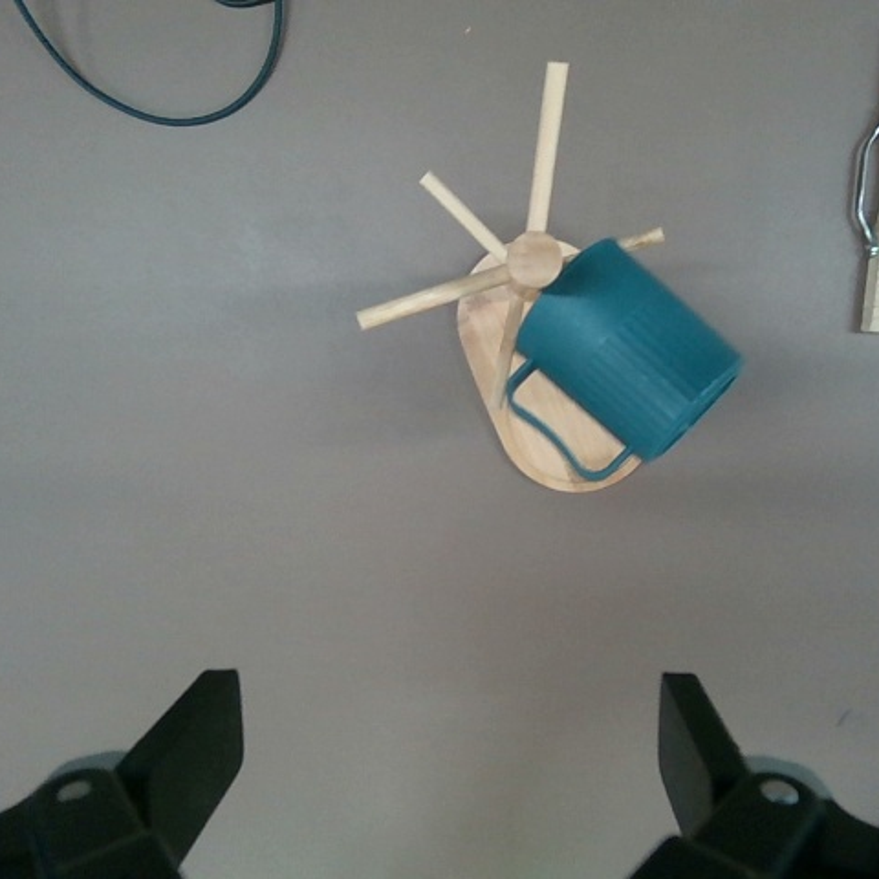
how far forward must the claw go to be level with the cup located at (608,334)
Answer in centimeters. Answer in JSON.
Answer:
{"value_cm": 19.0}
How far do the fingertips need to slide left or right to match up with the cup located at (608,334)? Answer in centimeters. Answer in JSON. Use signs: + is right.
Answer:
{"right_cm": 6.5}
